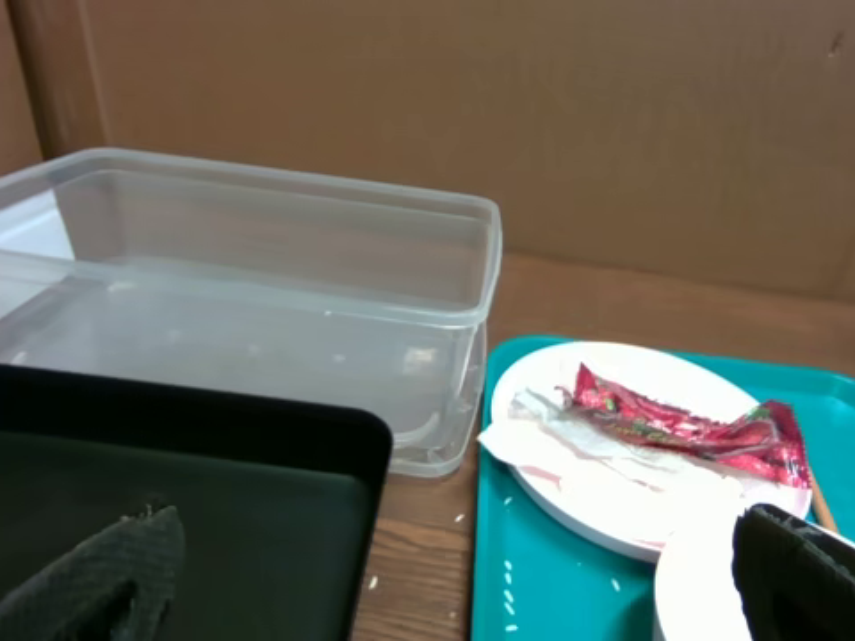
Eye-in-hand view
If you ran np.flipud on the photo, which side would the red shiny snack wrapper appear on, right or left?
right
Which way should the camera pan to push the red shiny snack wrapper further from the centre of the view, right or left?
left
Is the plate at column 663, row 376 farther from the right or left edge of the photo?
left
